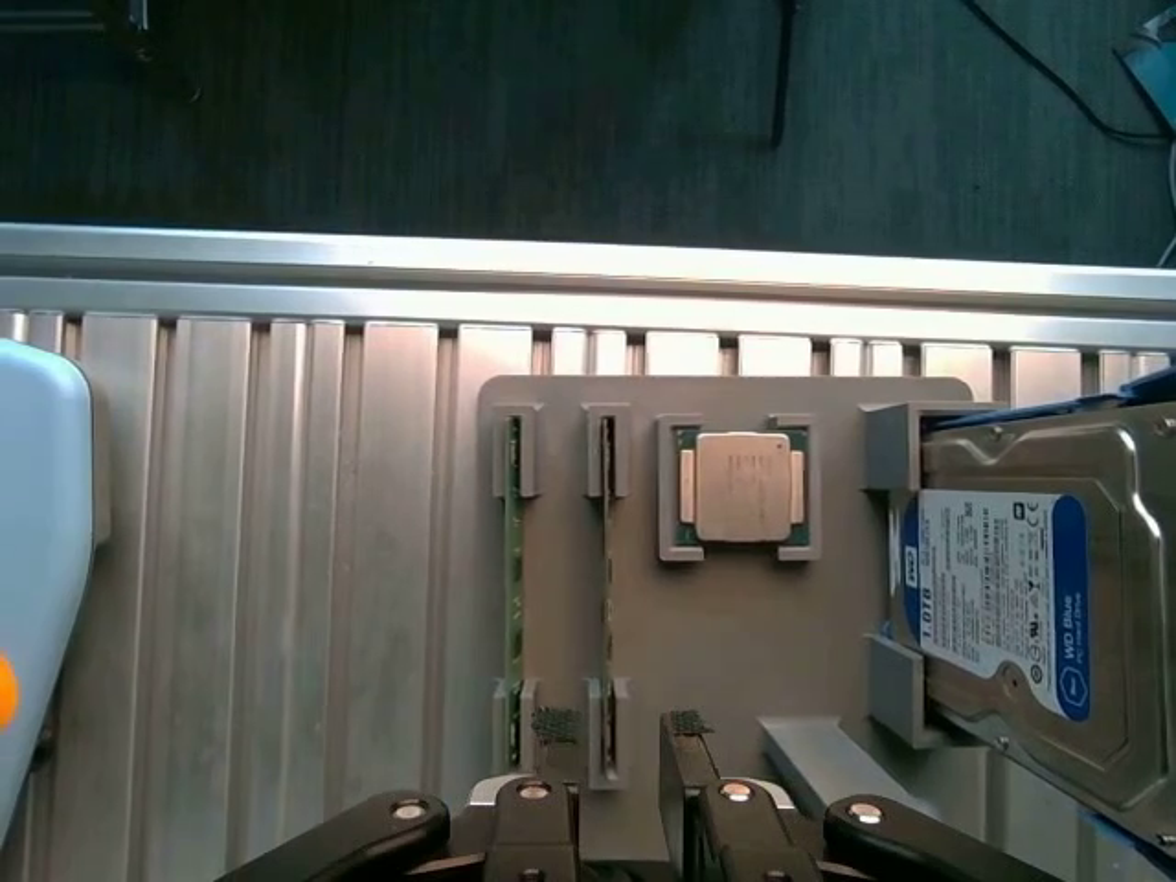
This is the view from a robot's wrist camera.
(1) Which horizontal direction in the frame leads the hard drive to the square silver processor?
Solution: left
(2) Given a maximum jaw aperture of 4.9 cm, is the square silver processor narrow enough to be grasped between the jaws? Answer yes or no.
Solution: yes
